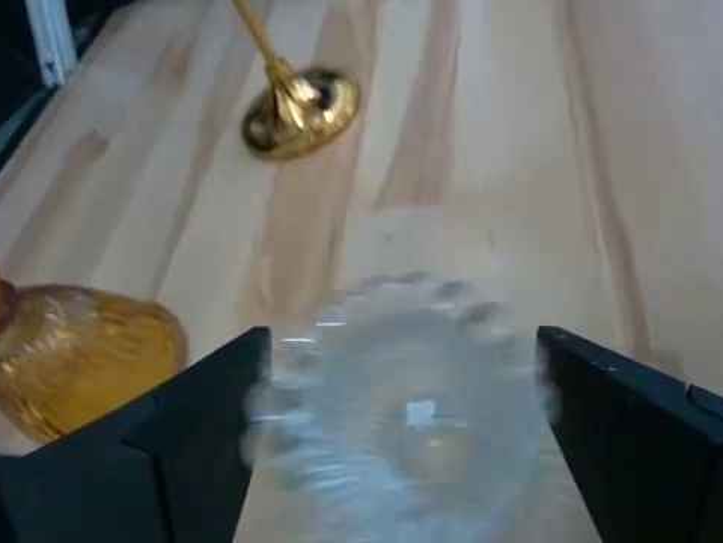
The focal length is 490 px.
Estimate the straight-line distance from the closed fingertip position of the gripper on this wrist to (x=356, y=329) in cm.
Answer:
5.2

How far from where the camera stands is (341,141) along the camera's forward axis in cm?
23.8

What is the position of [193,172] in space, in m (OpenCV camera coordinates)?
(-0.091, -0.053, 0.266)

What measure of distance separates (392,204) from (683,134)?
4.35 inches

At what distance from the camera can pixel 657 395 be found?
0.073 meters

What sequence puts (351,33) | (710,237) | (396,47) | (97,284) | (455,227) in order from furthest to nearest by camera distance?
(351,33) > (396,47) > (97,284) > (455,227) > (710,237)

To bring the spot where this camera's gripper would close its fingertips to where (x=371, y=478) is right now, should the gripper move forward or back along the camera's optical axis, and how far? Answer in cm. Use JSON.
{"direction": "forward", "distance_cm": 2.4}

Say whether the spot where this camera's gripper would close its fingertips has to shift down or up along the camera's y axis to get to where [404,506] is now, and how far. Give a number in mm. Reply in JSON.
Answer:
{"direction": "down", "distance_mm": 43}

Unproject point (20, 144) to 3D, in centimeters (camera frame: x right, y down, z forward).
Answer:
(-25.3, -9.4, 36.2)

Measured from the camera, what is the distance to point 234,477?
83mm

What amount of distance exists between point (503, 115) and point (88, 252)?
0.218 metres

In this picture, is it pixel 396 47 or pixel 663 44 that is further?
pixel 396 47

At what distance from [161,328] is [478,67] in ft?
0.610

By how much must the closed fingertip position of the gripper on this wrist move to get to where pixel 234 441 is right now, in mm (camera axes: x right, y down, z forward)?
(-33, 10, -27)

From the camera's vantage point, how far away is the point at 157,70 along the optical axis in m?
0.354

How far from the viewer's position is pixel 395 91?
0.246m

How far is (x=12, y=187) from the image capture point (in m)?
0.326

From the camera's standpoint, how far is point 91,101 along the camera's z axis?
0.361 m

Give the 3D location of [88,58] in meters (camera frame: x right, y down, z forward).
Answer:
(-0.232, -0.181, 0.414)

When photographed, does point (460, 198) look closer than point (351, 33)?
Yes

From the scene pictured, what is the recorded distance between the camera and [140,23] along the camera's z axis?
42.1 cm

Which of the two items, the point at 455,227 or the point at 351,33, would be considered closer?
the point at 455,227

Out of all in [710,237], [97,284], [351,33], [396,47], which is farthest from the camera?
[351,33]

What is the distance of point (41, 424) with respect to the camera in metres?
0.170

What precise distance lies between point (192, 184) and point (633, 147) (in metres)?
0.207

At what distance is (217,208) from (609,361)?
0.651 ft

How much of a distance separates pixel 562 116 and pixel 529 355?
0.110 meters
